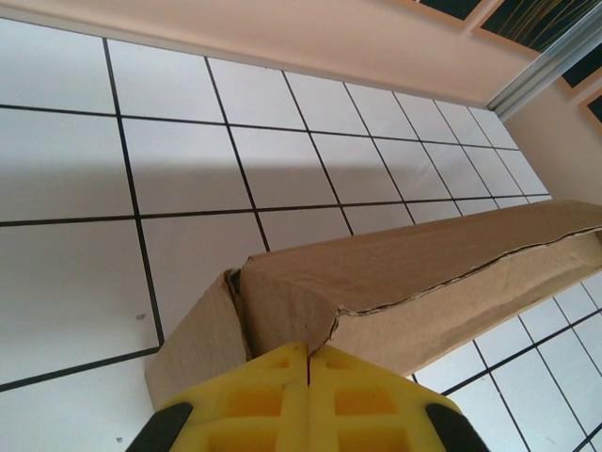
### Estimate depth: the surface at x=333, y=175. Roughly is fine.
Approximately 16 in

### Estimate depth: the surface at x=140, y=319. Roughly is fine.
Approximately 10 in

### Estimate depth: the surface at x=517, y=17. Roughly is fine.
Approximately 23 in

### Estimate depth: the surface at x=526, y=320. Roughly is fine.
Approximately 17 in

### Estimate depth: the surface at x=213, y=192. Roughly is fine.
Approximately 13 in

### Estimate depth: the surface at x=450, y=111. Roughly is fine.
Approximately 25 in

